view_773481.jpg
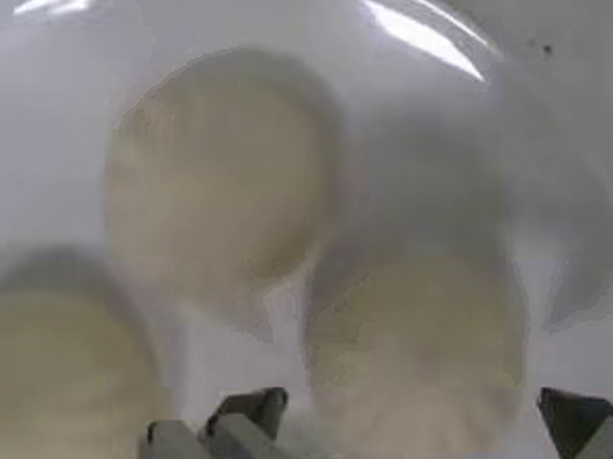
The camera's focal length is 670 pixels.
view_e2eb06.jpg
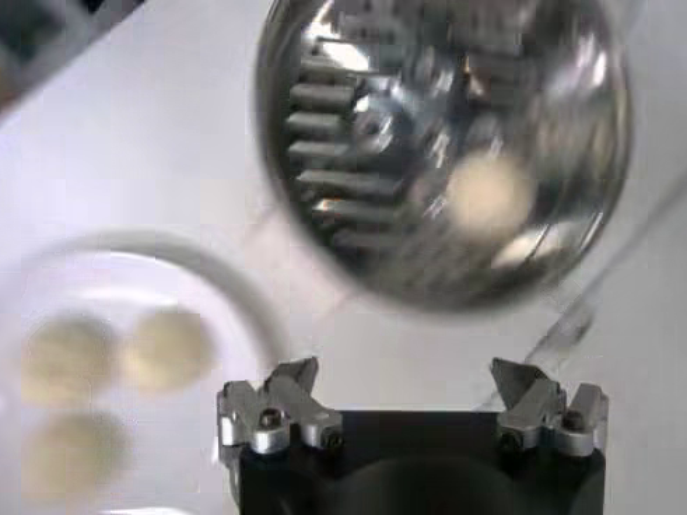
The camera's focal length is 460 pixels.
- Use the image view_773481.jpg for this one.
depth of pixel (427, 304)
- Looks like 24.9 centimeters.
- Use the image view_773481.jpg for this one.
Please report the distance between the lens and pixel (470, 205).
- 24.4 centimeters from the camera.
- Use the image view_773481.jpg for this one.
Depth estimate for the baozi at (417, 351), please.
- 24.8 centimeters.
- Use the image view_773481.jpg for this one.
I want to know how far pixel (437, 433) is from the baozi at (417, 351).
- Straight line: 3.2 centimeters.
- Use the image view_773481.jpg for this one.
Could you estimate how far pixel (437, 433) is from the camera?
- It's about 24.6 centimeters away.
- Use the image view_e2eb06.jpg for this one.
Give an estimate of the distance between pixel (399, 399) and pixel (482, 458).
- The distance is about 40.9 centimeters.
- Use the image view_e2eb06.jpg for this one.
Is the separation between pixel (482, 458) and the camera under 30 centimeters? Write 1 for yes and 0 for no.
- 1
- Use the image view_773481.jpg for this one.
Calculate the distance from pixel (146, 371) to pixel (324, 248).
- Around 7.7 centimeters, point to point.
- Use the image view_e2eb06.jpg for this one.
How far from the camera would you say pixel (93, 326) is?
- Roughly 49.3 centimeters.
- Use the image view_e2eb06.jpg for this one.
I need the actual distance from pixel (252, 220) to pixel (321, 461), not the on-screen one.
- It comes to 39.7 centimeters.
